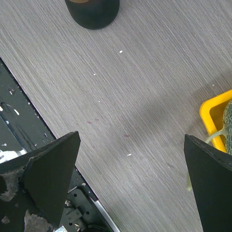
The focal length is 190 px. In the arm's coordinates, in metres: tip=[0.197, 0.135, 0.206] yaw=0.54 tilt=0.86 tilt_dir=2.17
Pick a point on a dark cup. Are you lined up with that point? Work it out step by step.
Dark cup: pixel (92, 12)
Where the gripper would land, going straight down: (138, 124)
Gap right in the image ≈ -0.070 m
Gap up in the image ≈ 0.171 m
Image right, in the arm's axes = (cos(yaw), sin(yaw)) = (cos(0.54), sin(0.54)) = (0.858, 0.514)
Image up, in the arm's axes = (-sin(yaw), cos(yaw)) = (-0.514, 0.858)
Move = gap right * image right + gap up * image up = -0.070 * (0.858, 0.514) + 0.171 * (-0.514, 0.858) = (-0.148, 0.111) m
Goal = tip + move = (0.197, 0.135) + (-0.148, 0.111) = (0.049, 0.246) m
Distance to move = sqrt((-0.148)^2 + 0.111^2) = 0.185 m
Lined up (within 0.02 m)? 0.185 >= 0.02, so no
